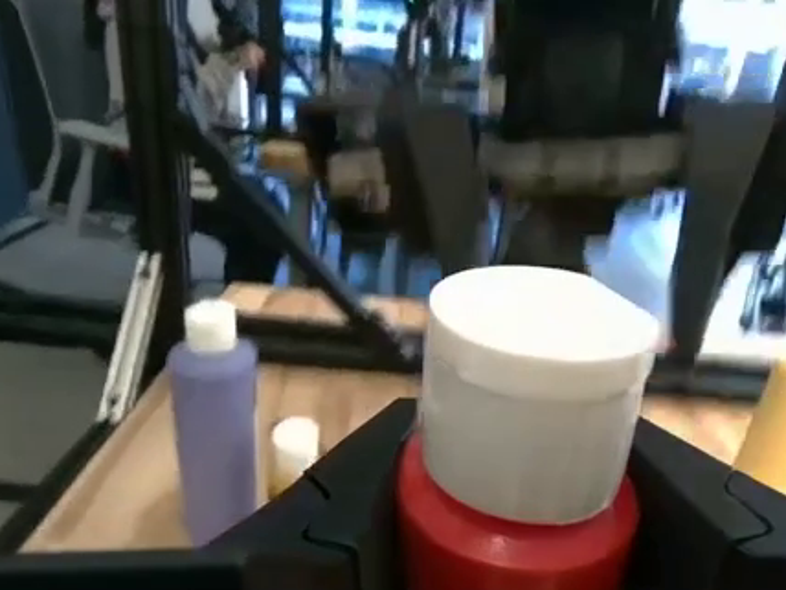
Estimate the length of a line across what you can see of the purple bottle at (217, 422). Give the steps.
Actual size ≈ 4.4 cm
Edges: (175, 422), (254, 422)
Apparent size = 254 − 175 = 79 px
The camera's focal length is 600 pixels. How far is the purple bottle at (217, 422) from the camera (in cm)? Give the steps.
Depth = focal length × actual size ÷ apparent size = 600 × 4.4 ÷ 79 = 33.4 cm
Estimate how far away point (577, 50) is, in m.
0.18
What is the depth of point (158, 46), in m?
0.47
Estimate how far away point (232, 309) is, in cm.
34.7
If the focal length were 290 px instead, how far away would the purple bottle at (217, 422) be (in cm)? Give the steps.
Depth = focal length × actual size ÷ apparent size = 290 × 4.4 ÷ 79 = 16.2 cm
